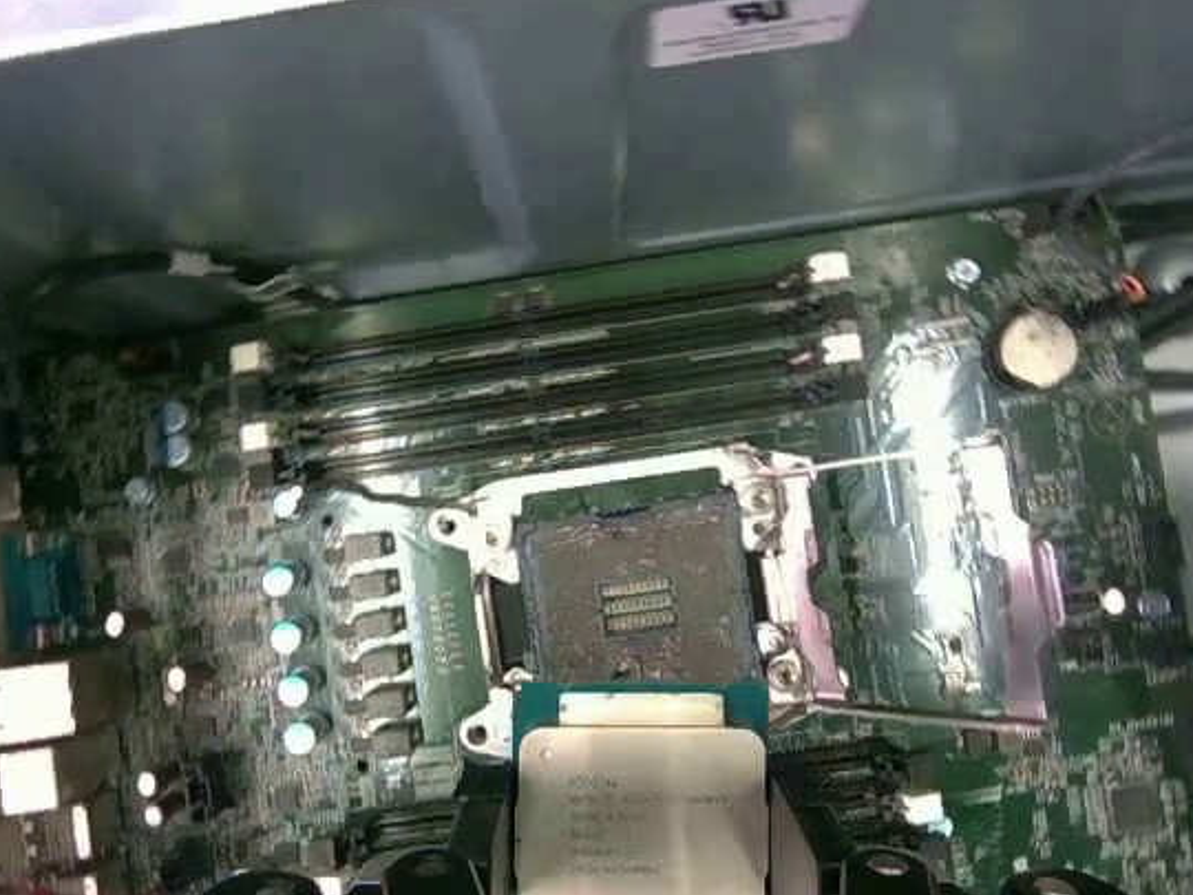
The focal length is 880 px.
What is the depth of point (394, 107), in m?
0.132
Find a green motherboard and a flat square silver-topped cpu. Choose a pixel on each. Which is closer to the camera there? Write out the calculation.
Green motherboard: pixel (131, 553), depth ≈ 23.8 cm
Flat square silver-topped cpu: pixel (643, 829), depth ≈ 15.3 cm
Comparison: 15.3 < 23.8
Answer: flat square silver-topped cpu
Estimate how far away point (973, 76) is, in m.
0.154
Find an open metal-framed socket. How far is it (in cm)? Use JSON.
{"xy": [635, 586], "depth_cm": 23.0}
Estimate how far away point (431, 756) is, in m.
0.234
